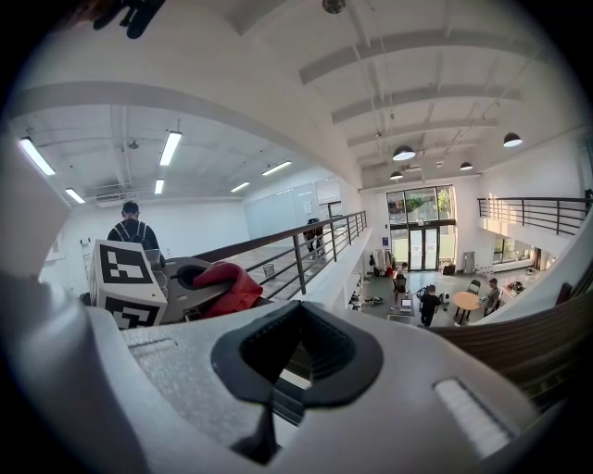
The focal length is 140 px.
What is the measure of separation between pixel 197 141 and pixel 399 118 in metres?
5.650

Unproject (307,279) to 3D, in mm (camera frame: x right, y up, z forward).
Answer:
(81, -654, 1979)

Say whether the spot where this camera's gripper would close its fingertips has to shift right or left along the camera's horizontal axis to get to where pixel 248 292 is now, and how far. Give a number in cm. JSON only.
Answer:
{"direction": "left", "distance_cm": 8.2}

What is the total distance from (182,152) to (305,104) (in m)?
3.709

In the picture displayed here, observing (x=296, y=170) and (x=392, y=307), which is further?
(x=296, y=170)

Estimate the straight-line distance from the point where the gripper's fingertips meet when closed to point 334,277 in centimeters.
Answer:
233.4

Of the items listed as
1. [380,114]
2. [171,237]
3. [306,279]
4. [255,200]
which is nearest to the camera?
[306,279]

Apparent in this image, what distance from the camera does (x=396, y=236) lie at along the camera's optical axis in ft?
21.421

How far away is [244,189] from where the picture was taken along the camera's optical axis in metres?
6.718

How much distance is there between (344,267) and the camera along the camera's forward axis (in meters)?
2.720

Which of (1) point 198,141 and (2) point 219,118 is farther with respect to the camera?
(1) point 198,141

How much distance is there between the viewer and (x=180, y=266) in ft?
0.581

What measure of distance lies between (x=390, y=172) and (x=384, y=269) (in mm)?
4932

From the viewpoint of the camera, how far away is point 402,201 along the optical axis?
6085mm

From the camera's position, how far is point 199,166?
411.1 centimetres

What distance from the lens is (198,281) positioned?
17.9cm

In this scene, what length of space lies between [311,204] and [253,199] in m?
3.185

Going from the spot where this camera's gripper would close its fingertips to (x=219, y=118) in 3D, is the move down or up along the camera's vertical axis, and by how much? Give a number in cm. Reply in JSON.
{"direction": "up", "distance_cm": 107.9}

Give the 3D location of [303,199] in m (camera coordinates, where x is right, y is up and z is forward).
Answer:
(0.073, 1.338, 5.292)

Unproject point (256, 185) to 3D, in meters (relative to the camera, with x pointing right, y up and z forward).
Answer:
(-2.181, 2.341, 6.359)

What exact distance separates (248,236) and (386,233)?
7.242 meters

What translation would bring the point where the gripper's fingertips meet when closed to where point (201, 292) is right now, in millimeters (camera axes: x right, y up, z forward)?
(-134, -28, 58)

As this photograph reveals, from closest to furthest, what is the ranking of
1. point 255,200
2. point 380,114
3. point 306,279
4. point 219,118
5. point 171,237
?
point 219,118
point 306,279
point 380,114
point 171,237
point 255,200

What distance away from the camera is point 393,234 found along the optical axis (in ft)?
21.565

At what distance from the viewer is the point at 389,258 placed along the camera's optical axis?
21.082 ft

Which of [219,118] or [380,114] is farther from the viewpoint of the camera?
[380,114]

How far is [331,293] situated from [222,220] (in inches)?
248.96
